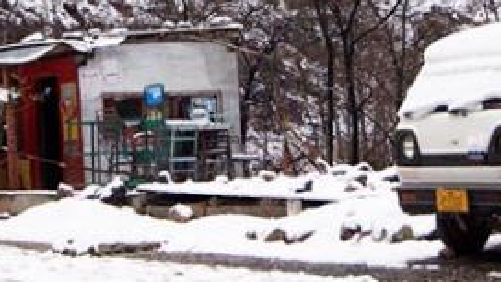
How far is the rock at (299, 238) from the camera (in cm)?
1289.1
